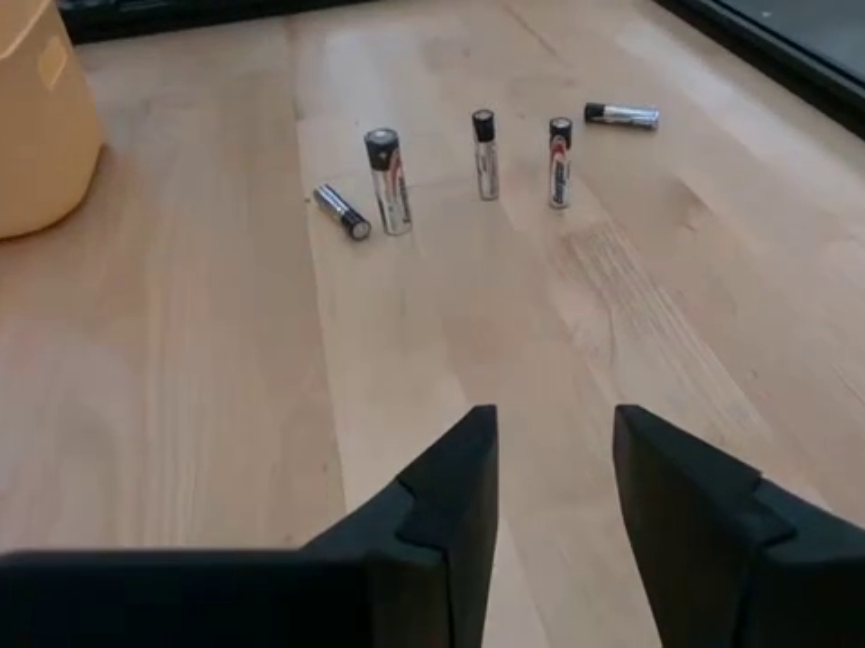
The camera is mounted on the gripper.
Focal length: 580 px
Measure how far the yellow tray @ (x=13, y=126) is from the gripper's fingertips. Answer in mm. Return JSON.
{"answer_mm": 290}
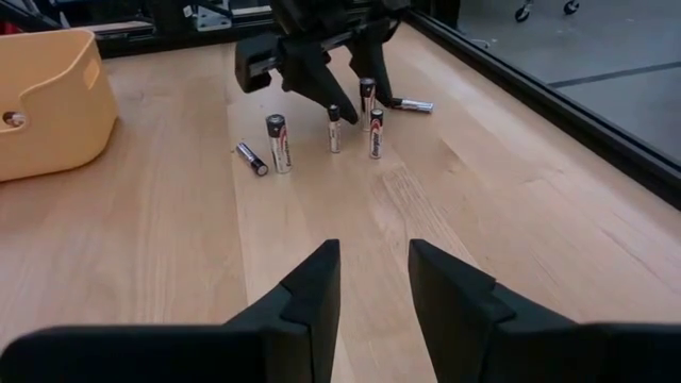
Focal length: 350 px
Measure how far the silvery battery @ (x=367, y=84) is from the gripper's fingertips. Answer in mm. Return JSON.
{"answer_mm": 217}
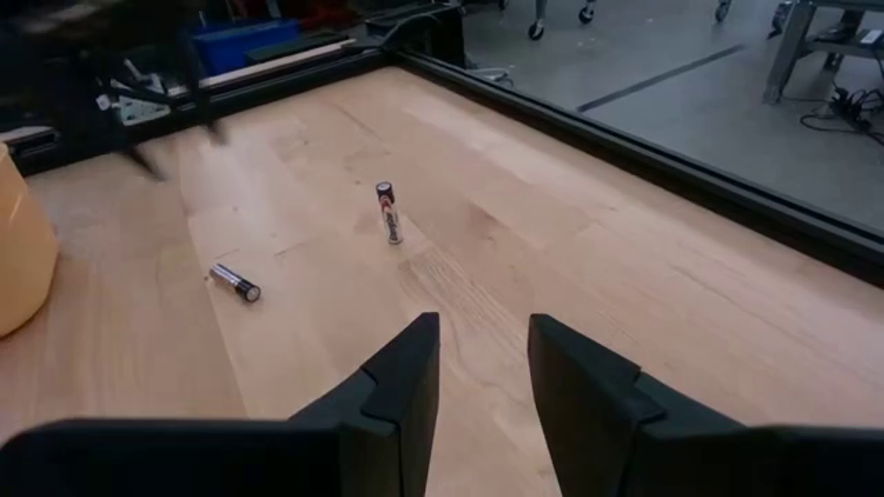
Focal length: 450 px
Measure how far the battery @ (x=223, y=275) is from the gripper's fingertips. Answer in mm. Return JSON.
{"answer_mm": 232}
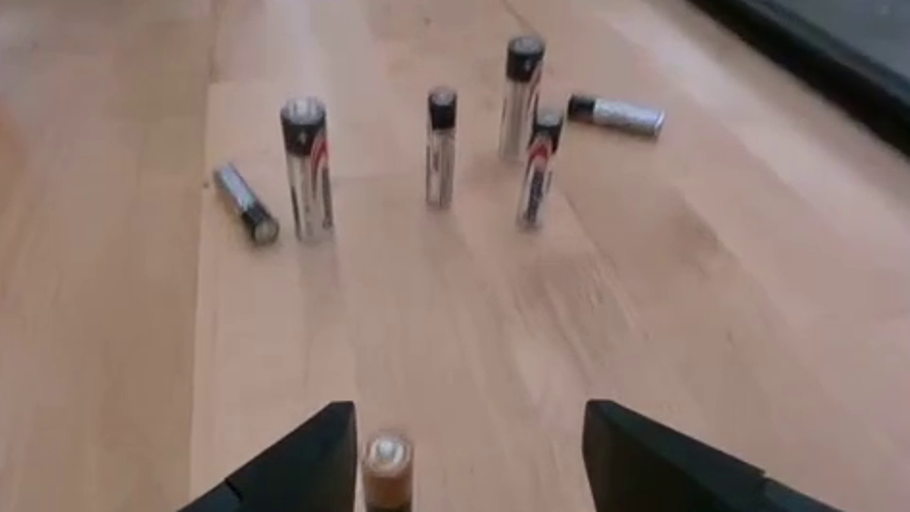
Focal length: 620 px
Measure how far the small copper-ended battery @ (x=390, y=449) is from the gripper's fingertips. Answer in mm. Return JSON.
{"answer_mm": 17}
